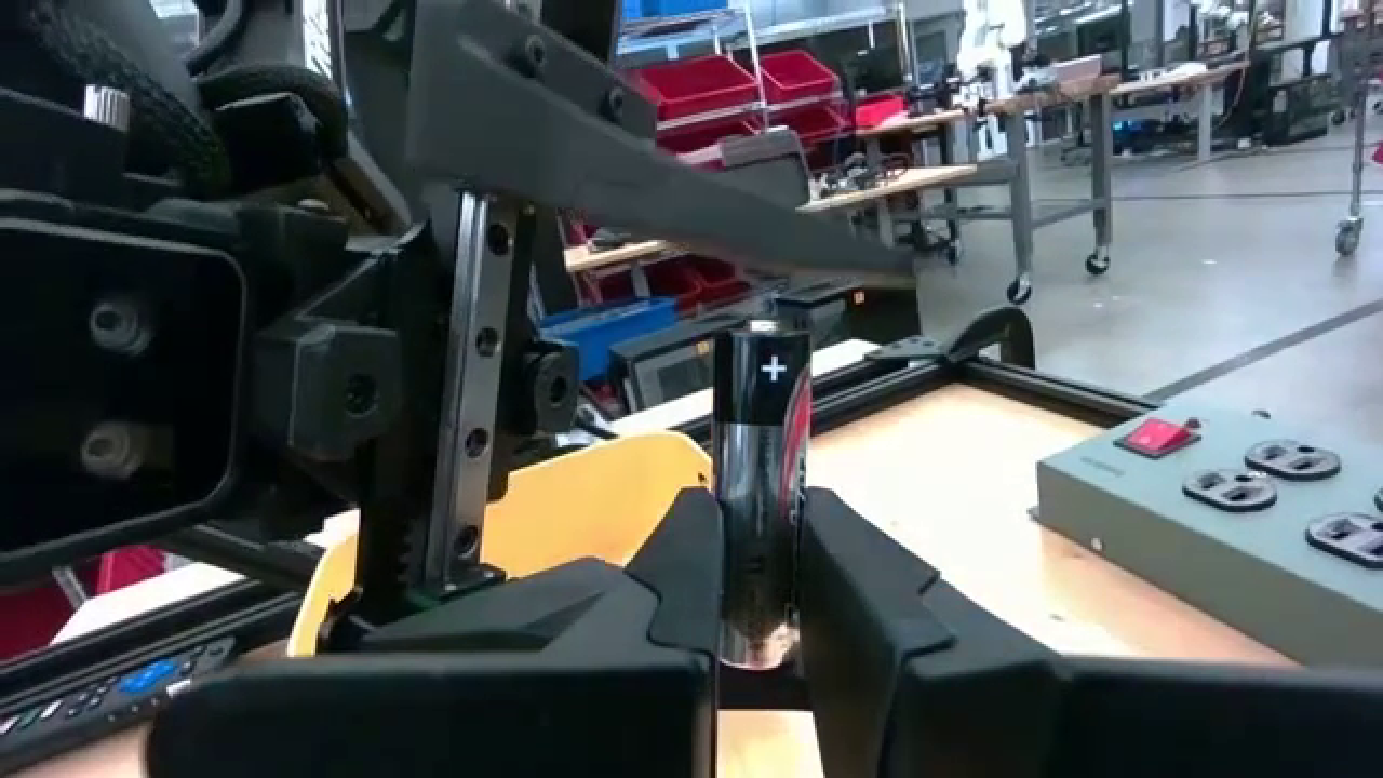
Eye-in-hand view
1. how wide would u say the dark battery located at column 761, row 476 is
Around 0.012 metres.
2. Measure longest side of the dark battery located at column 761, row 476.
Around 0.049 metres.
3. What's the depth of the dark battery located at column 761, row 476 in this frame?
Around 0.097 metres.
